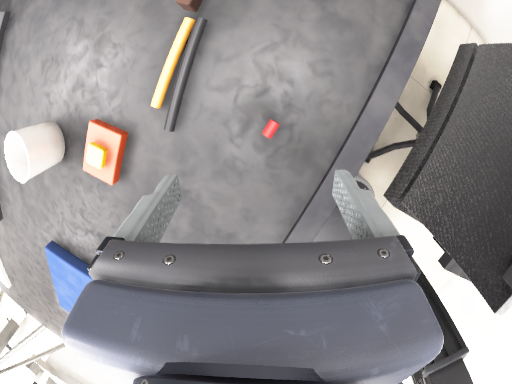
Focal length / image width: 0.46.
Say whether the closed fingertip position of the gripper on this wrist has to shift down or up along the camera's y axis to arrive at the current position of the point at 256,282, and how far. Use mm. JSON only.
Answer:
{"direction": "down", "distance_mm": 31}

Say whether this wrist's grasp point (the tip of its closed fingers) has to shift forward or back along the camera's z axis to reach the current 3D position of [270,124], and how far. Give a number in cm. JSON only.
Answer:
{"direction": "forward", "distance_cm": 12.9}

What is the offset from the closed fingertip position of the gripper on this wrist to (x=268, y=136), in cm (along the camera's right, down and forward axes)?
(1.6, -6.6, 13.5)

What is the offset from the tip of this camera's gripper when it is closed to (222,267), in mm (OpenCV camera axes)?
(-10, 29, -95)

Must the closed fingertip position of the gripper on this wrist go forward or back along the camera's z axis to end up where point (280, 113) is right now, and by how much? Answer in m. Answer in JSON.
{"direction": "forward", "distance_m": 0.134}

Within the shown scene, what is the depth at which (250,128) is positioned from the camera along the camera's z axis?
309mm

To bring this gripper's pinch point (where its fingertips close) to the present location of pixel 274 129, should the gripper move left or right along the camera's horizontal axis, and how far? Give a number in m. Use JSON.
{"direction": "right", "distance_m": 0.024}

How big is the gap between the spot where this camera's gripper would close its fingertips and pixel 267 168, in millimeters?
170

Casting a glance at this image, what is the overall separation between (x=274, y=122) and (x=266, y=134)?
0.062ft

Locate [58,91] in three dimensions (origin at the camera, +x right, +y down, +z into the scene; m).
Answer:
(-0.351, -0.179, 0.286)

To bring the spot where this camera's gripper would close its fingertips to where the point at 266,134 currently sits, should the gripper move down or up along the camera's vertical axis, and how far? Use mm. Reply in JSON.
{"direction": "up", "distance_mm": 69}

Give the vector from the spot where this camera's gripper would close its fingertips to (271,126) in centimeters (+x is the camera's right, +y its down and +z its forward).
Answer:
(2.0, -7.8, 12.9)

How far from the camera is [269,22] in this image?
0.247 m

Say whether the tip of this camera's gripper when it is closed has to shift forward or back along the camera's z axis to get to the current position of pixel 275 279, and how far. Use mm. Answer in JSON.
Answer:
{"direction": "back", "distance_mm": 100}

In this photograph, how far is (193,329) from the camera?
1.94 inches

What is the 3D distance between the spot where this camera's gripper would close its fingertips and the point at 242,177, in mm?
177

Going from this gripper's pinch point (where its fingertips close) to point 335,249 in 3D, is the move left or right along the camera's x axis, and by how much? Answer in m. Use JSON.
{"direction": "right", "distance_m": 0.026}

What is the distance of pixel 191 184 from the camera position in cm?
34.7
